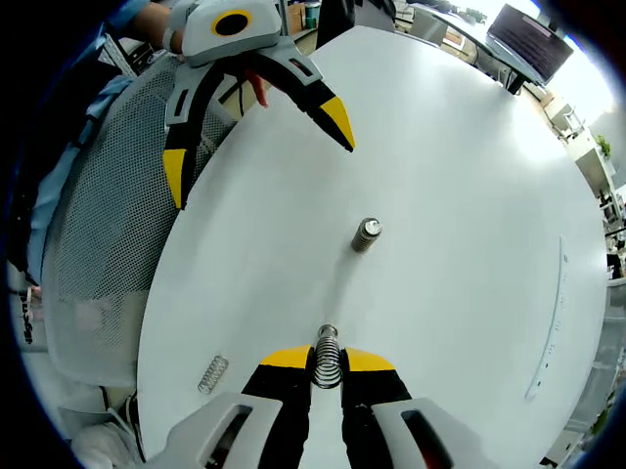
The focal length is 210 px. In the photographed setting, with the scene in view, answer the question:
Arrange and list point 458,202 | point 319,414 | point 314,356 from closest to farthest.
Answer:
point 314,356, point 319,414, point 458,202

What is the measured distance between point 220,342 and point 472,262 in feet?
0.909

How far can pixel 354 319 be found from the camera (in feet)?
0.579

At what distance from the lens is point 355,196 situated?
7.84 inches

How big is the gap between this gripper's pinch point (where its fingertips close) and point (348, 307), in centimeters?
5.7

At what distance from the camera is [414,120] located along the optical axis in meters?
0.221

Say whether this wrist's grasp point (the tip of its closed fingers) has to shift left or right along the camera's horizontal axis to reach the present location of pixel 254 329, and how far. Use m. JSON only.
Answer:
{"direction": "left", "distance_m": 0.067}

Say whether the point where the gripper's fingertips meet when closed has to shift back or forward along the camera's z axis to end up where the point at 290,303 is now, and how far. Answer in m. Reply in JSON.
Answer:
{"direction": "forward", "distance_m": 0.055}

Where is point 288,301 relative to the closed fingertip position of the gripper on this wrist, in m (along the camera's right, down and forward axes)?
(-0.035, -0.013, 0.056)

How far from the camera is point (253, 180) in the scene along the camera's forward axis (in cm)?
20.6

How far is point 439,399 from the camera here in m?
0.154

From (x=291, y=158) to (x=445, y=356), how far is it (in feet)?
0.875

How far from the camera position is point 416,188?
0.200 metres

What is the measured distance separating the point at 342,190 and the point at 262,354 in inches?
7.01

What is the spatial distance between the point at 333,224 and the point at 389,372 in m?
0.143

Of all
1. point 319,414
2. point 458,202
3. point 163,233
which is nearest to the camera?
point 319,414

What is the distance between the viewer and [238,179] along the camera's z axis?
0.207m

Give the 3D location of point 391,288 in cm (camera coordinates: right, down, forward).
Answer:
(6.4, 3.8, 18.1)

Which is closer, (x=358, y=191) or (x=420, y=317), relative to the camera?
(x=420, y=317)

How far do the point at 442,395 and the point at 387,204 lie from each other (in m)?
0.219

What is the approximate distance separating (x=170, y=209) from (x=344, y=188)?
0.227m

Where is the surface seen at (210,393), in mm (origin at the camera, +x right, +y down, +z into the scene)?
(-123, 160, 161)

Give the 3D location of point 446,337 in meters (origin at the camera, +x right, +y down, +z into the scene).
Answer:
(0.126, 0.091, 0.169)

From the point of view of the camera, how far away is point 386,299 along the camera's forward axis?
17.9 cm

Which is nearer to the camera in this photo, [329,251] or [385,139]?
[329,251]

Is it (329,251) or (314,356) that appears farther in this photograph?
(329,251)

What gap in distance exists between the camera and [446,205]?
0.196m
